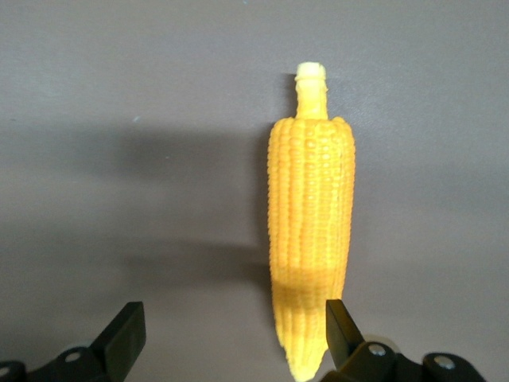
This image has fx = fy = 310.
Q: Needed: the hand-frame displacement taking the fingertips to the corn located at (x=312, y=231).
A: In the tool frame, the corn located at (x=312, y=231) is offset from the fingertips by 4.0 centimeters to the right, 3.9 centimeters up and 0.4 centimeters forward.
